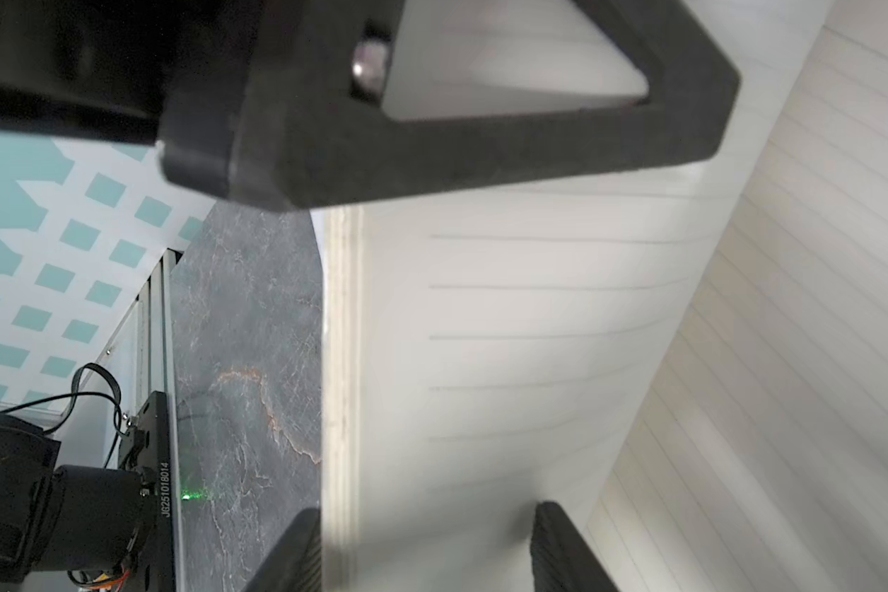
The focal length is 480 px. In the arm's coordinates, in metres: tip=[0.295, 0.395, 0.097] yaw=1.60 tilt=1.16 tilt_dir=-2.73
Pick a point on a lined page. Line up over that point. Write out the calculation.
Lined page: pixel (507, 300)
Going straight down, the gripper lands at: (431, 547)
Error right in the image ≈ 0.031 m
Error up in the image ≈ 0.035 m
Image right, in the arm's axes = (cos(yaw), sin(yaw)) = (cos(1.60), sin(1.60)) = (-0.029, 1.000)
Image up, in the arm's axes = (-sin(yaw), cos(yaw)) = (-1.000, -0.029)
Move = error right × image right + error up × image up = 0.031 × (-0.029, 1.000) + 0.035 × (-1.000, -0.029) = (-0.036, 0.030) m
Target = tip + move = (0.295, 0.395) + (-0.036, 0.030) = (0.259, 0.425) m
Distance to move = √((-0.036)² + 0.030²) = 0.047 m
Already lined up (within 0.02 m)? 0.047 ≥ 0.02, so no
